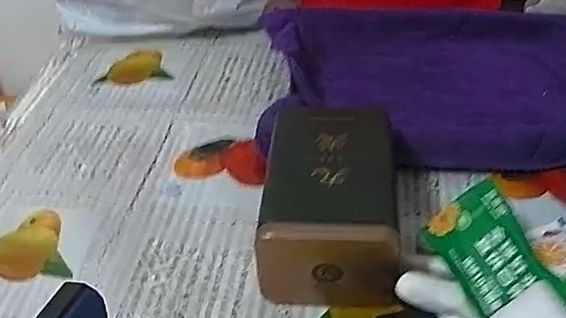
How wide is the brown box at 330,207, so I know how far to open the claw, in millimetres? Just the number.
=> 77
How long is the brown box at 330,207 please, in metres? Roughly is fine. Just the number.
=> 0.13
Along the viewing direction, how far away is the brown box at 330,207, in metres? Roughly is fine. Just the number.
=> 0.31
